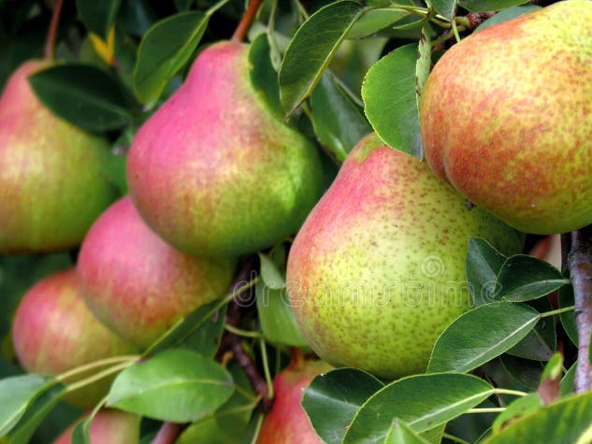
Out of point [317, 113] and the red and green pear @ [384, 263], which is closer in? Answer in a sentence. It looks like the red and green pear @ [384, 263] is nearer.
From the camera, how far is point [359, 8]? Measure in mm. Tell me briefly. Roughly 466mm.
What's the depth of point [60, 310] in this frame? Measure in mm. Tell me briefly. Depth: 656mm.
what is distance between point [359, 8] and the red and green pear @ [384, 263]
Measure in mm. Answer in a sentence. I'd say 89mm.
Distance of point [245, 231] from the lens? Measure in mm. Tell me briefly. Roughly 538mm.
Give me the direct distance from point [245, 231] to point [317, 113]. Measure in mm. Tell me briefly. Approximately 54mm.
